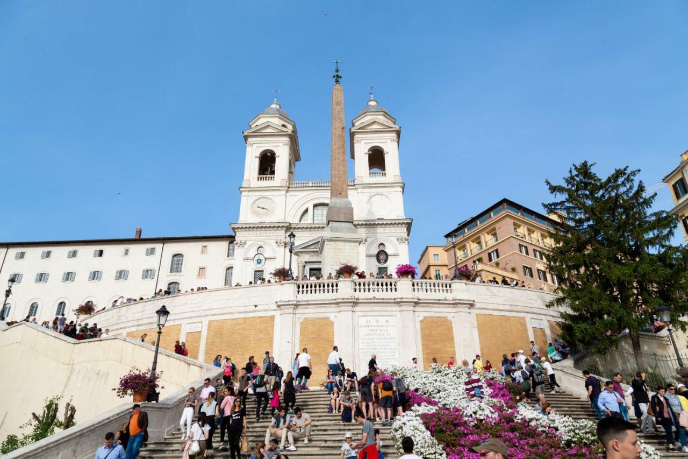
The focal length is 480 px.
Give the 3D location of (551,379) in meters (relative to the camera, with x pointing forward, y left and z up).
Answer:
(16.30, -7.08, -5.11)

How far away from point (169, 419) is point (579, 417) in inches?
439

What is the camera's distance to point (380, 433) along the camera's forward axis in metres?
11.4

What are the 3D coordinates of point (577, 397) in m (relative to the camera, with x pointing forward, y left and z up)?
(15.64, -7.64, -5.50)

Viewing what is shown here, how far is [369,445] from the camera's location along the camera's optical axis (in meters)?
8.42

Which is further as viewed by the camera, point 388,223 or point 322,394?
point 388,223

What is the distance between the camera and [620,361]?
67.8 feet

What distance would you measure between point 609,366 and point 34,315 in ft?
155

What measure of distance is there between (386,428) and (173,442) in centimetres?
520

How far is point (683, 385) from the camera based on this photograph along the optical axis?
1194 centimetres

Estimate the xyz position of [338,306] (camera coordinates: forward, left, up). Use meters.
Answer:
(21.28, 0.23, -3.42)

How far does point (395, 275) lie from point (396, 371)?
48.1 ft

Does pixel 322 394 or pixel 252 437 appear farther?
pixel 322 394

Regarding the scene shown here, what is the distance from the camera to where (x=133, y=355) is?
20016 mm

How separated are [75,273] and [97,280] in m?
2.58

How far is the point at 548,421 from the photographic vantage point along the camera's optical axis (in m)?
10.9

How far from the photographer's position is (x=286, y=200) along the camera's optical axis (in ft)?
144

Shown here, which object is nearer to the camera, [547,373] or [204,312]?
[547,373]

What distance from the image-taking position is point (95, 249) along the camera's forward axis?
4728cm

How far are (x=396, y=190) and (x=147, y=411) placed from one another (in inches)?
1382

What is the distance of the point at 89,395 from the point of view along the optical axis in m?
20.5

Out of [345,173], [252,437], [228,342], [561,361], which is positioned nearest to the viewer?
[252,437]

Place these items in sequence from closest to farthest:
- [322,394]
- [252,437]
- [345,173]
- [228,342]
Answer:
[252,437]
[322,394]
[228,342]
[345,173]
